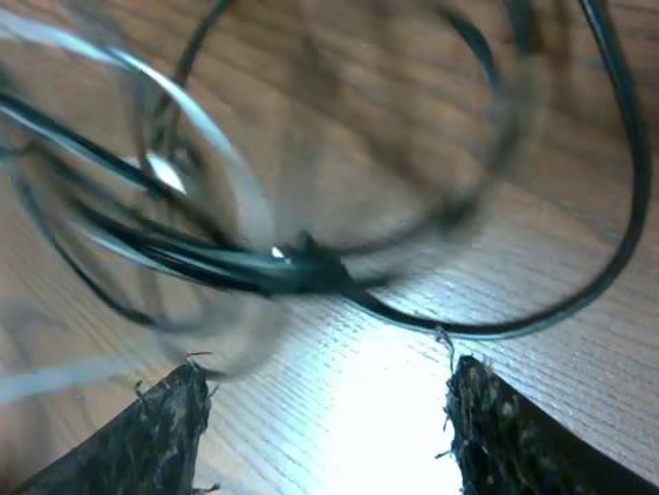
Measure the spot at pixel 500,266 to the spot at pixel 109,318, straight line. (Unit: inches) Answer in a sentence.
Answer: The Euclidean distance from the spot at pixel 500,266 to the spot at pixel 109,318 measures 9.9 inches.
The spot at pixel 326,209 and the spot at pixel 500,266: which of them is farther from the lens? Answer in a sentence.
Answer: Of the two, the spot at pixel 326,209 and the spot at pixel 500,266, the farther is the spot at pixel 326,209.
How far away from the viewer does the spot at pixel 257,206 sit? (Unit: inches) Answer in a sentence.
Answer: The distance from the camera to the spot at pixel 257,206 is 9.1 inches.
